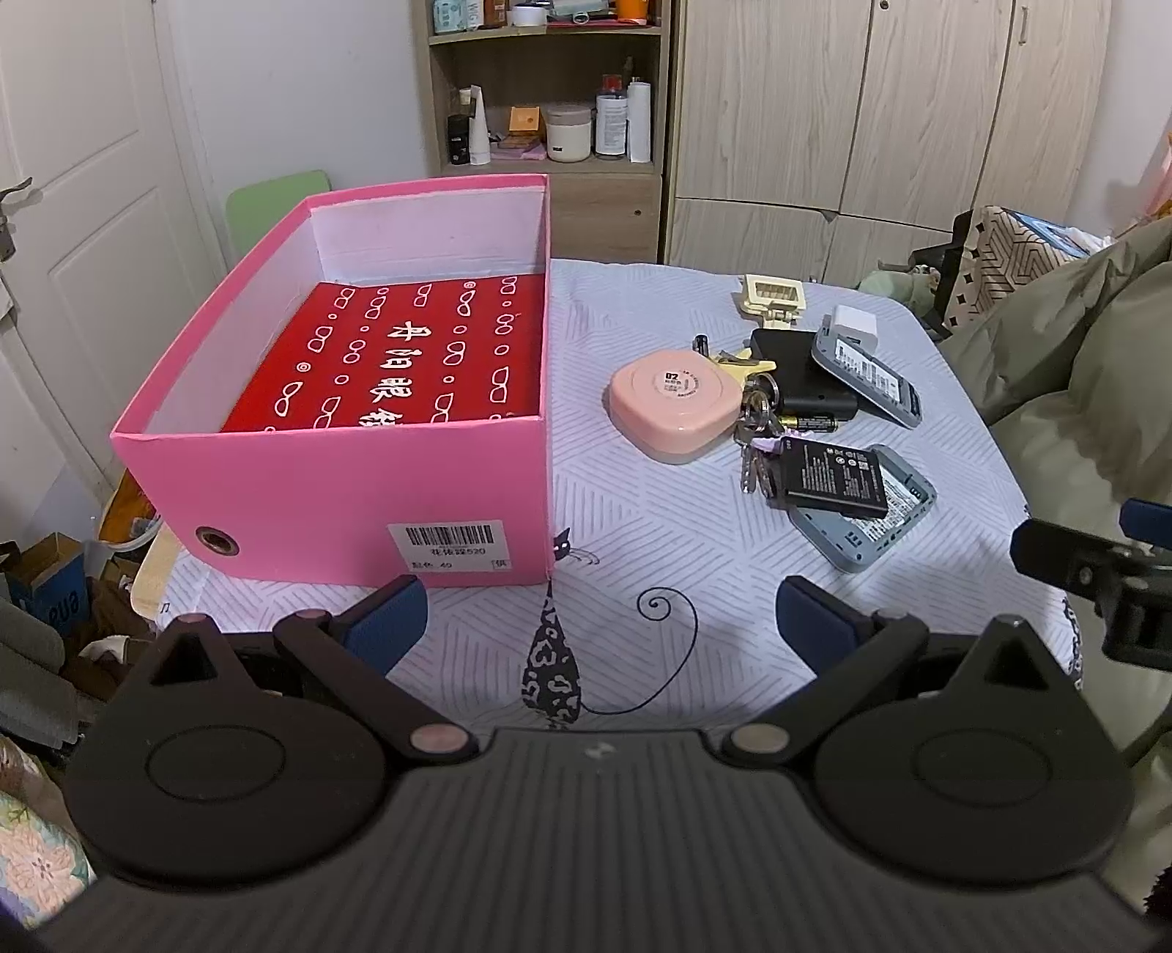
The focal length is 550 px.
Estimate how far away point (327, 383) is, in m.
0.325
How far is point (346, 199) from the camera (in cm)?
37.6
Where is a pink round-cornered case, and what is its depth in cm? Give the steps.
Pixel: (674, 404)
Opposite edges: (628, 364), (718, 439)
Span in the image = √((718 - 628)² + (439 - 364)²) = 117 px
Actual span ≈ 7.4 cm
Distance = focal length · actual span / span in the image = 550 · 7.4 / 117 = 34.8 cm
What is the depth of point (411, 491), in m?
0.206
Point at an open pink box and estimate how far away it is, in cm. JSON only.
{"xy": [338, 506], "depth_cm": 21.1}
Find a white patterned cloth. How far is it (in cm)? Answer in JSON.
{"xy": [660, 558], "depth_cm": 27.8}
